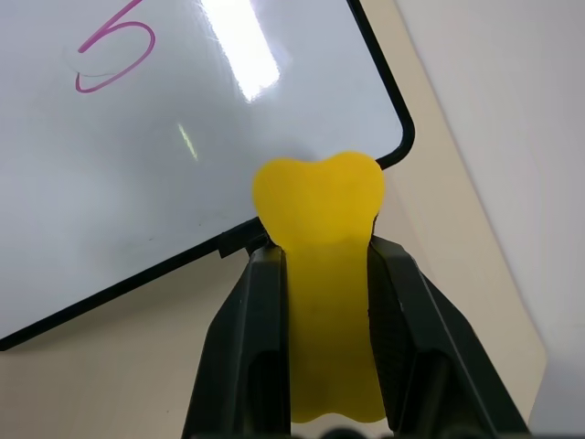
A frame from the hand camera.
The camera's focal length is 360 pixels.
range to the surface at (387, 401) ... 7.3 cm
farther from viewpoint the looped curl seen at (111, 57) vs the eraser seen at (318, 260) ... the looped curl
greater camera distance (the surface at (387, 297), the surface at (79, 54)) ... the surface at (79, 54)
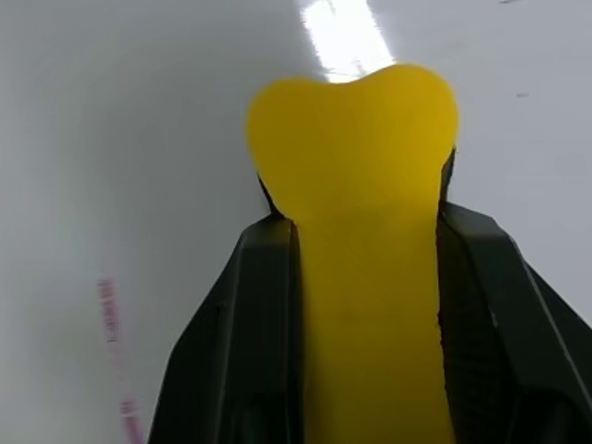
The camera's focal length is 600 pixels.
range to the yellow eraser seen at (350, 139) ... 9.0 cm
farther from viewpoint the surface at (303, 80) vs the surface at (377, 23) ... the surface at (377, 23)
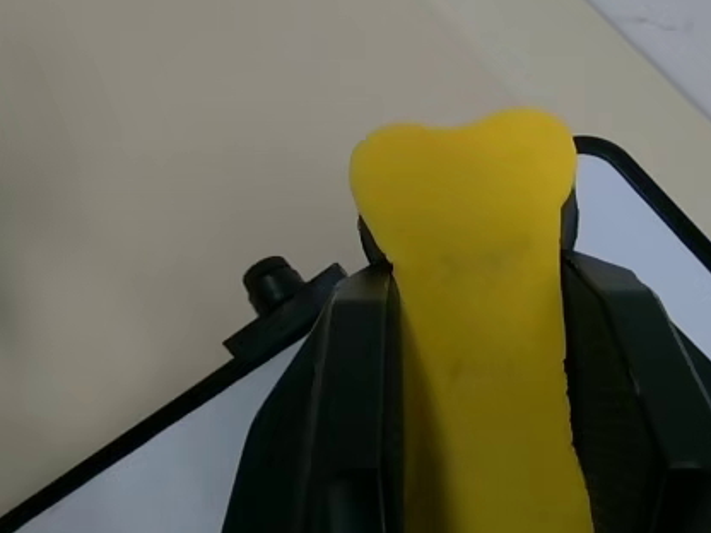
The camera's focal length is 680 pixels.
range to the eraser seen at (472, 361) ... 9.1 cm
farther from viewpoint the surface at (491, 269) vs the surface at (190, 429) ... the surface at (190, 429)
